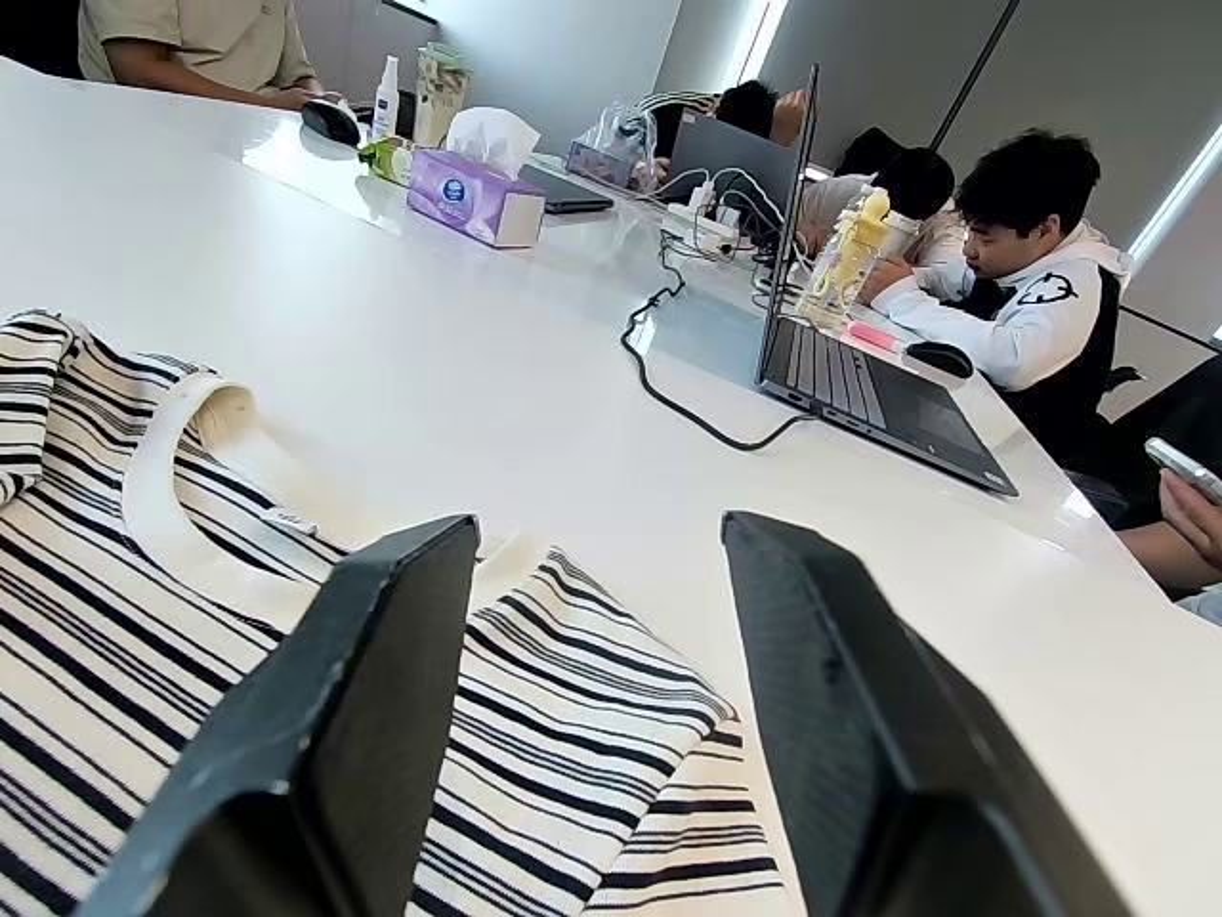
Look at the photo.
[request] Assuming x increases rightward, does the laptop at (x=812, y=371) have a smaller x-coordinate than the image's centre pixel?
[reply] No.
[request] To tow the laptop toward the nearer side edge of the picture, do you pull it right?
[reply] Yes.
